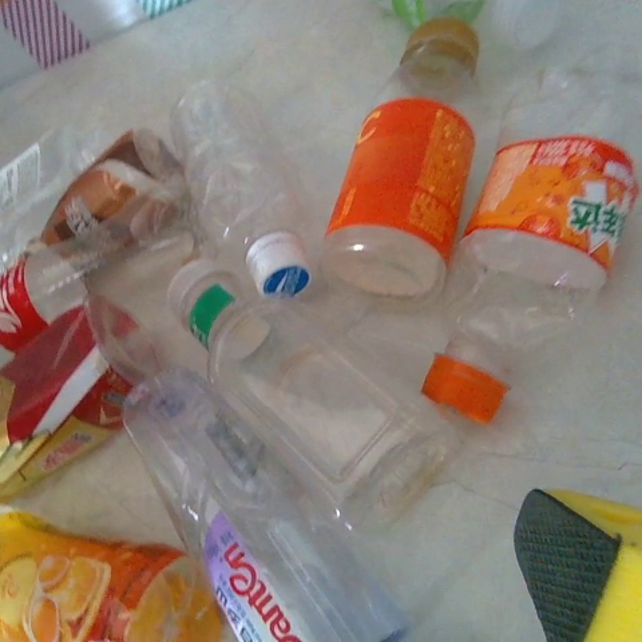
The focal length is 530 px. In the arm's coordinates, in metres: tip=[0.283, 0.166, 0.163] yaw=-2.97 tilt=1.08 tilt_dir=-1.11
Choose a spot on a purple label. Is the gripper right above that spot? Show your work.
Purple label: pixel (258, 618)
Where the gripper would land: (437, 586)
Error right in the image ~ -0.052 m
Error up in the image ~ -0.011 m
Image right, in the arm's axes = (cos(yaw), sin(yaw)) = (cos(-2.97), sin(-2.97)) = (-0.985, -0.171)
Image up, in the arm's axes = (-sin(yaw), cos(yaw)) = (0.171, -0.985)
Move = error right * image right + error up * image up = -0.052 * (-0.985, -0.171) + (-0.011) * (0.171, -0.985) = (0.049, 0.020) m
New position = tip + move = (0.283, 0.166) + (0.049, 0.020) = (0.332, 0.186) m
Length of the move = sqrt(0.049**2 + 0.020**2) = 0.053 m
Lined up (within 0.02 m)? 0.053 >= 0.02, so no
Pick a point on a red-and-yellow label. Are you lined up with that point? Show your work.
Red-and-yellow label: pixel (567, 190)
Where the gripper would land: (437, 586)
Error right in the image ~ 0.083 m
Error up in the image ~ 0.123 m
Image right, in the arm's axes = (cos(yaw), sin(yaw)) = (cos(-2.97), sin(-2.97)) = (-0.985, -0.171)
Image up, in the arm's axes = (-sin(yaw), cos(yaw)) = (0.171, -0.985)
Move = error right * image right + error up * image up = 0.083 * (-0.985, -0.171) + 0.123 * (0.171, -0.985) = (-0.061, -0.135) m
New position = tip + move = (0.283, 0.166) + (-0.061, -0.135) = (0.222, 0.031) m
Length of the move = sqrt((-0.061)**2 + (-0.135)**2) = 0.148 m
Lined up (within 0.02 m)? 0.148 >= 0.02, so no
